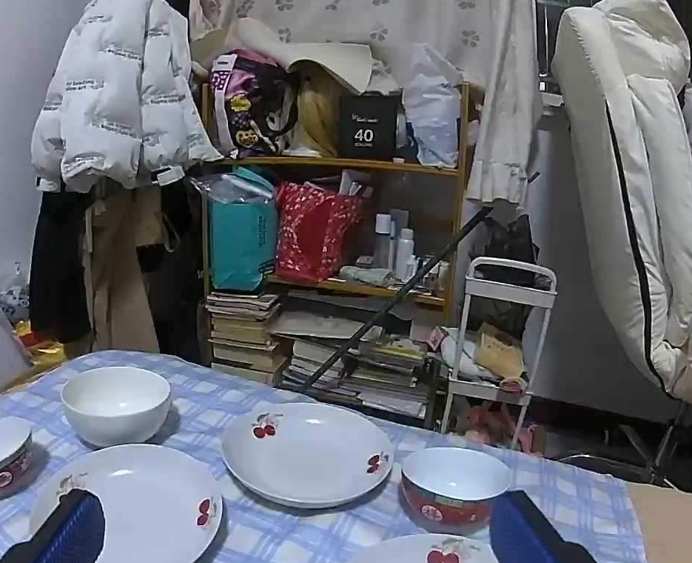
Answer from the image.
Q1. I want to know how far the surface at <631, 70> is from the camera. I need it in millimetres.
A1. 630

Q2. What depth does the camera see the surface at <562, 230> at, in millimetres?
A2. 1242

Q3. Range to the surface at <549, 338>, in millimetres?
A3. 1332

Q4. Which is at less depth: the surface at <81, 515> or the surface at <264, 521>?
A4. surface at <81, 515>

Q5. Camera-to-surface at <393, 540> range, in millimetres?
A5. 340

